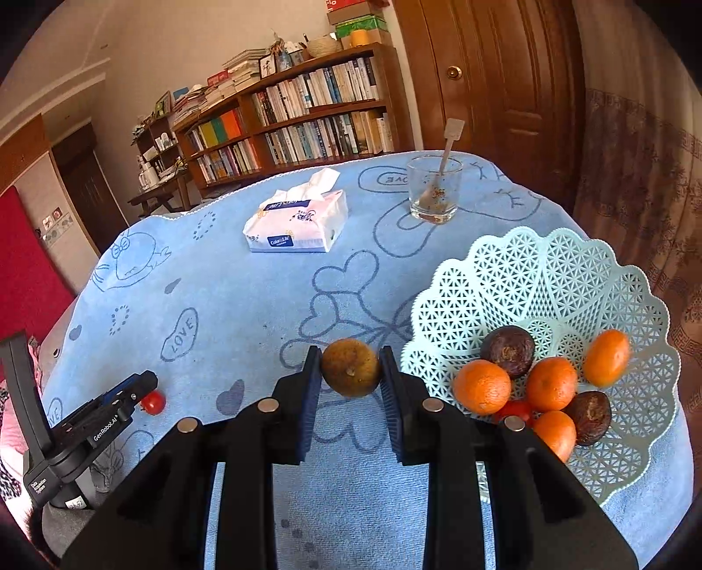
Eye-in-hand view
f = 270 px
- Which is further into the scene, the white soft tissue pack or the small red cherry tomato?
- The white soft tissue pack.
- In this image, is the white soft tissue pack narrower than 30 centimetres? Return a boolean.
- True
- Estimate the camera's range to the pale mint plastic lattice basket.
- 18.9 centimetres.
